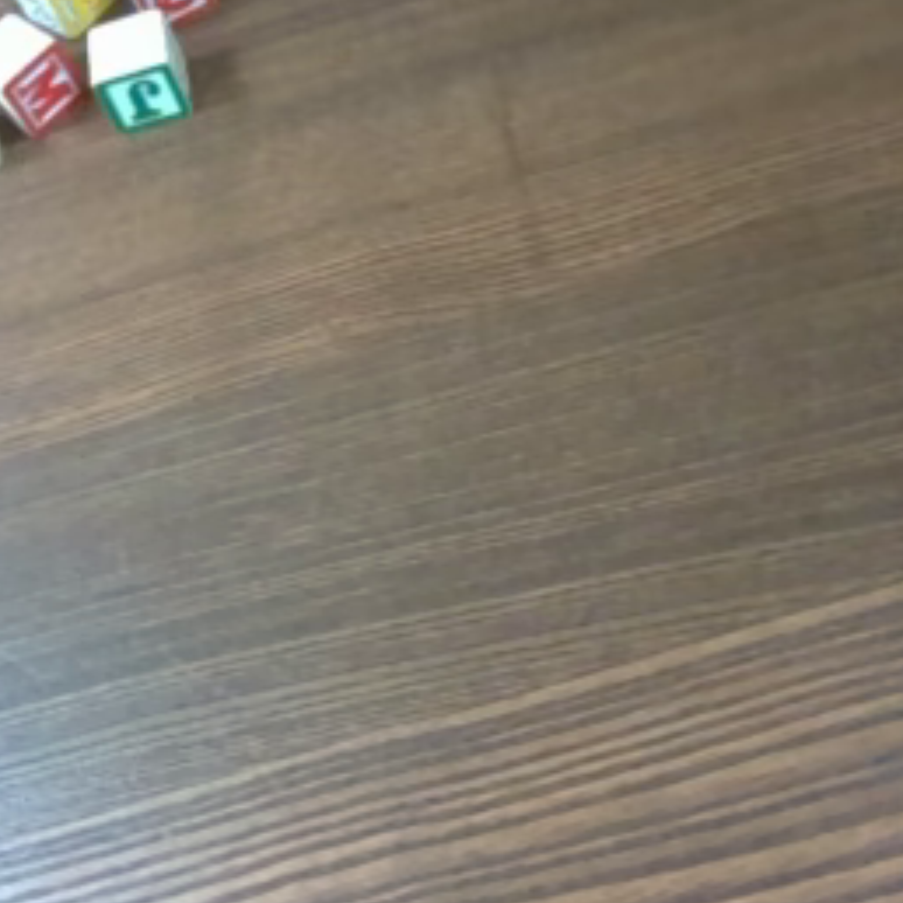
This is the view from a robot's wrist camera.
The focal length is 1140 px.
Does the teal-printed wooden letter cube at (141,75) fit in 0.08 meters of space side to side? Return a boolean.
True
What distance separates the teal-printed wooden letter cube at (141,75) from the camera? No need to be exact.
42 centimeters.
